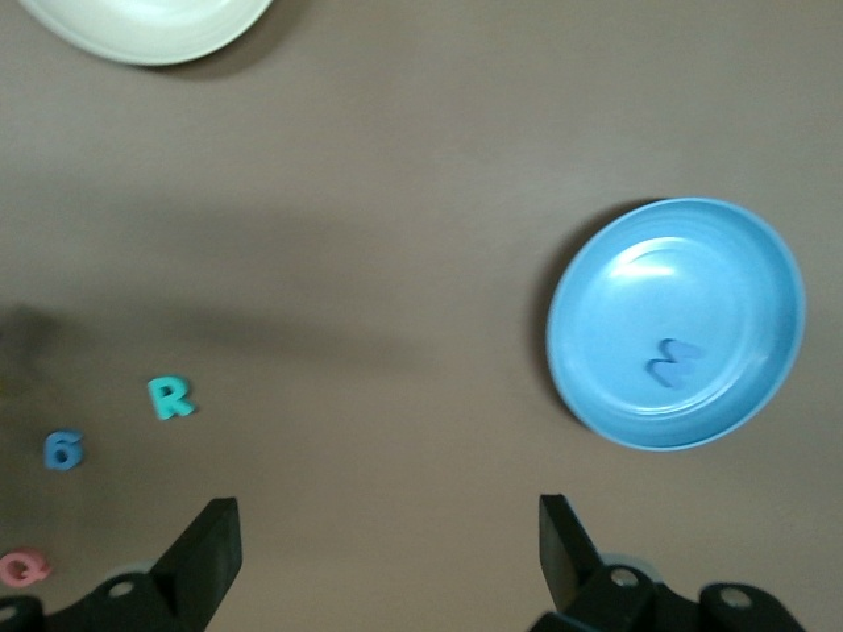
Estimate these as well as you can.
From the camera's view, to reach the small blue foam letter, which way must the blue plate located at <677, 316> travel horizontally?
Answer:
Left
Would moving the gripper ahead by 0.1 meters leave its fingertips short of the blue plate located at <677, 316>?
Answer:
Yes
